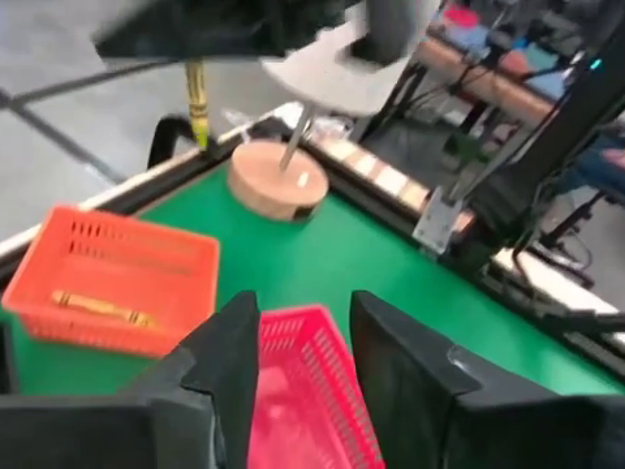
1. How wide should I open the fingers to get around the orange bin at [112, 279]? Round it. Say it as you would aloud.
sixteen centimetres
2. Range to the pink bin at [294, 392]? Round it. Say it as you would aloud.
forty centimetres
